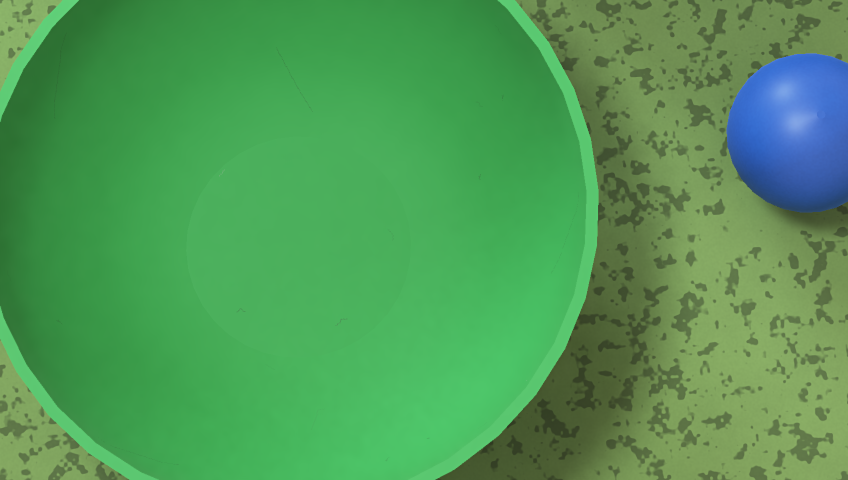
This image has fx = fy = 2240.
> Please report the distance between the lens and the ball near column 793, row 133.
approximately 0.584 m
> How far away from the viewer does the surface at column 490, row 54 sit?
approximately 0.591 m
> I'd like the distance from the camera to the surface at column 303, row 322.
approximately 0.612 m
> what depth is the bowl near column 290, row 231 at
approximately 0.616 m
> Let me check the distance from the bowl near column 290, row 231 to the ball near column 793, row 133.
approximately 0.139 m
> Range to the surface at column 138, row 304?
approximately 0.607 m
